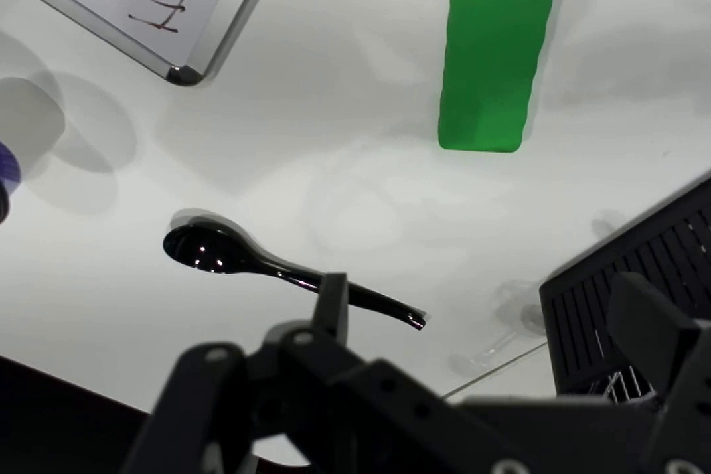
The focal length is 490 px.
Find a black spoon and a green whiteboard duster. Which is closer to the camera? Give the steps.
Black spoon: at (209, 245), depth ≈ 41.3 cm
Green whiteboard duster: at (495, 23), depth ≈ 27.8 cm
Comparison: 27.8 < 41.3
Closer: green whiteboard duster
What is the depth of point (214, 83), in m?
0.331
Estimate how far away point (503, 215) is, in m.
0.388
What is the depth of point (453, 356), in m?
0.521
